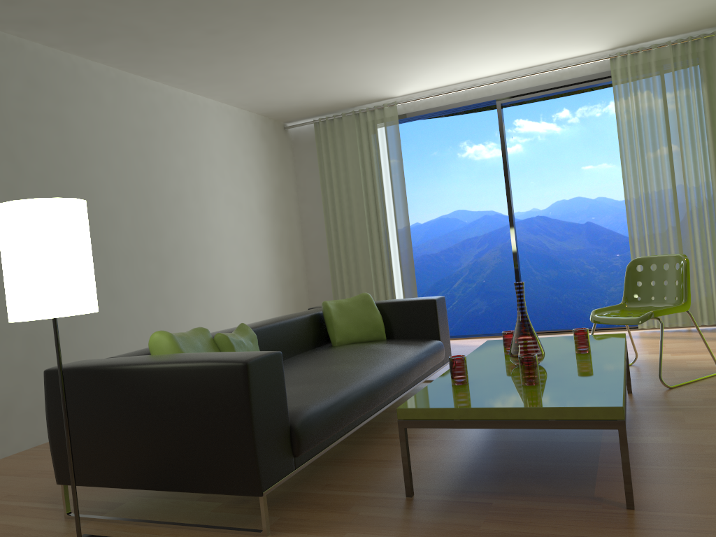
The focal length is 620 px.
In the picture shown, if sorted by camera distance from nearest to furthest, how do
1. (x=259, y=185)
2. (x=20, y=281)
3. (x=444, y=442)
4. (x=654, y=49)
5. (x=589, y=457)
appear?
(x=20, y=281) → (x=589, y=457) → (x=444, y=442) → (x=654, y=49) → (x=259, y=185)

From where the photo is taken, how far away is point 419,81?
20.0ft

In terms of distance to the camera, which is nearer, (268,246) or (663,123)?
(663,123)

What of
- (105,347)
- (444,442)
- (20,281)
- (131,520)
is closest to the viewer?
(20,281)

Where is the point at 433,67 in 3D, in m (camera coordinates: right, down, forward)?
(0.69, -1.85, 5.70)

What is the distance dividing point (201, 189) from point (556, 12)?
332 centimetres

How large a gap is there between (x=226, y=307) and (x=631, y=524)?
442cm

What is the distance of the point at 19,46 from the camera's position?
4059 millimetres

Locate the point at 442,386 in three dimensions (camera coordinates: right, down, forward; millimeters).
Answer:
(367, 513, 2697)

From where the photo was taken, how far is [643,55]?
18.6 feet

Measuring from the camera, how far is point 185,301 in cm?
531

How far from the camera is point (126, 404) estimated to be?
237 centimetres

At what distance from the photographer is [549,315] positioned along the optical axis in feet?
40.0

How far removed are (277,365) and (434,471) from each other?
0.86 m

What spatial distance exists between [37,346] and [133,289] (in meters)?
0.93

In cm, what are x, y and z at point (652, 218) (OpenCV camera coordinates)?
(272, -46, 572)

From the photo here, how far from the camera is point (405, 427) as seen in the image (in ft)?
7.80

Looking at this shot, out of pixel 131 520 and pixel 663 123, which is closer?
pixel 131 520

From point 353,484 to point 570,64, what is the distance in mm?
4814

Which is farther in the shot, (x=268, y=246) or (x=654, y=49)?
(x=268, y=246)

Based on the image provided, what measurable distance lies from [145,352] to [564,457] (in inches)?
74.9

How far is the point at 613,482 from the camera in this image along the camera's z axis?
7.60 ft

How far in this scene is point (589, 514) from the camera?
2070 millimetres
